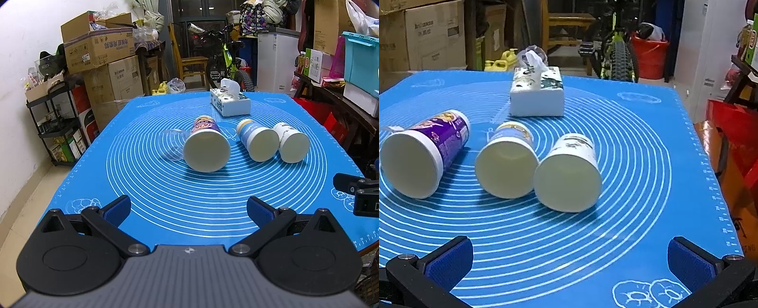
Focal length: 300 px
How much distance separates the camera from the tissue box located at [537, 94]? Approximately 49.3 cm.
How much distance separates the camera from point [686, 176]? Approximately 38.2 cm.
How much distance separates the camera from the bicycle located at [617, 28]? Approximately 118.1 cm.
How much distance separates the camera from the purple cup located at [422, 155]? Approximately 29.7 cm.
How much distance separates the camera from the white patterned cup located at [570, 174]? Approximately 29.8 cm.
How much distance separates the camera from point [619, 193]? Approximately 34.8 cm.
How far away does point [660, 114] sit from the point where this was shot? Approximately 54.9 cm.
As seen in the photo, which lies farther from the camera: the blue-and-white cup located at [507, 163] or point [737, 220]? Point [737, 220].
